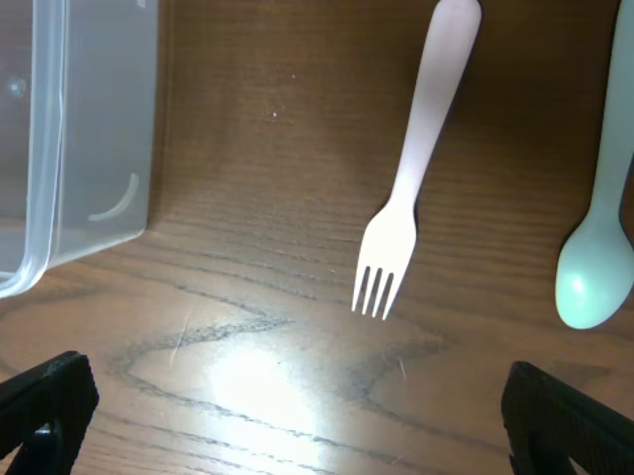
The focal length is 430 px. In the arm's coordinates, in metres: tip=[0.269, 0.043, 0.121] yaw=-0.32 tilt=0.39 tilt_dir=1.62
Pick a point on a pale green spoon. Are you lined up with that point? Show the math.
Pale green spoon: pixel (596, 265)
Going straight down, the gripper lands at: (330, 284)
Offset right in the image ≈ 0.124 m
Offset up in the image ≈ 0.015 m
Image right, in the arm's axes = (cos(yaw), sin(yaw)) = (cos(-0.32), sin(-0.32)) = (0.949, -0.315)
Image up, in the arm's axes = (-sin(yaw), cos(yaw)) = (0.315, 0.949)
Move = offset right × image right + offset up × image up = 0.124 × (0.949, -0.315) + 0.015 × (0.315, 0.949) = (0.122, -0.025) m
New position = tip + move = (0.269, 0.043) + (0.122, -0.025) = (0.391, 0.018) m
Length of the move = √(0.122² + (-0.025)²) = 0.125 m
Lined up (within 0.02 m)? 0.125 ≥ 0.02, so no
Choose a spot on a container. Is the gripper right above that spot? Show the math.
Container: pixel (15, 78)
Going straight down, the gripper lands at: (330, 284)
Offset right in the image ≈ -0.179 m
Offset up in the image ≈ 0.114 m
Image right, in the arm's axes = (cos(yaw), sin(yaw)) = (cos(-0.32), sin(-0.32)) = (0.949, -0.315)
Image up, in the arm's axes = (-sin(yaw), cos(yaw)) = (0.315, 0.949)
Move = offset right × image right + offset up × image up = -0.179 × (0.949, -0.315) + 0.114 × (0.315, 0.949) = (-0.134, 0.165) m
New position = tip + move = (0.269, 0.043) + (-0.134, 0.165) = (0.135, 0.208) m
Length of the move = √((-0.134)² + 0.165²) = 0.213 m
Lined up (within 0.02 m)? 0.213 ≥ 0.02, so no
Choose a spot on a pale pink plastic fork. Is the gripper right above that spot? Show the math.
Pale pink plastic fork: pixel (388, 243)
Going straight down, the gripper lands at: (330, 284)
Offset right in the image ≈ 0.029 m
Offset up in the image ≈ 0.022 m
Image right, in the arm's axes = (cos(yaw), sin(yaw)) = (cos(-0.32), sin(-0.32)) = (0.949, -0.315)
Image up, in the arm's axes = (-sin(yaw), cos(yaw)) = (0.315, 0.949)
Move = offset right × image right + offset up × image up = 0.029 × (0.949, -0.315) + 0.022 × (0.315, 0.949) = (0.034, 0.012) m
New position = tip + move = (0.269, 0.043) + (0.034, 0.012) = (0.303, 0.055) m
Length of the move = √(0.034² + 0.012²) = 0.036 m
Lined up (within 0.02 m)? 0.036 ≥ 0.02, so no
